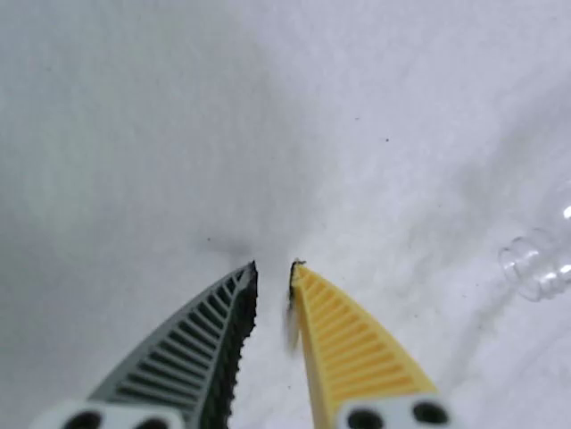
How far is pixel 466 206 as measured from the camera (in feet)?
0.46

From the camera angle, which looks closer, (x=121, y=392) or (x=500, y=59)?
(x=121, y=392)

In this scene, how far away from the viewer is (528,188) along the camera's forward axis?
0.14 m

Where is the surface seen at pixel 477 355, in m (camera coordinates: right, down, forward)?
(0.069, 0.050, 0.145)

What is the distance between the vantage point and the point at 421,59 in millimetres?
137

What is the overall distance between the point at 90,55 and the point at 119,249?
0.06 metres

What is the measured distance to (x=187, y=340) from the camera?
91 mm

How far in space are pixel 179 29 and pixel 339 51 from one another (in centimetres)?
5.3

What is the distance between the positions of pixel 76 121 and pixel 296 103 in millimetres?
72

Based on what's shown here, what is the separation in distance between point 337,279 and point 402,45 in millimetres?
82

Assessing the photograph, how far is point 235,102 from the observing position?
0.13 m

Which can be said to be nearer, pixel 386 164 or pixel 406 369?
pixel 406 369

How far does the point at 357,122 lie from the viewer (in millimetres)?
137

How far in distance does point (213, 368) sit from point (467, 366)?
0.339 feet

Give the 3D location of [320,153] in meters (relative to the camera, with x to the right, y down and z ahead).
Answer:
(0.012, -0.021, 0.137)

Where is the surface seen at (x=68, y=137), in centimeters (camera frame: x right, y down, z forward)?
(-7.1, -2.5, 13.1)

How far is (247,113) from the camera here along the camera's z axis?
13.5 centimetres

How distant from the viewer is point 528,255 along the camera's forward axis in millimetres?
140

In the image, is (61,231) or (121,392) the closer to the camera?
(121,392)

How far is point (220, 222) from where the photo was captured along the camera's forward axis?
0.448 ft
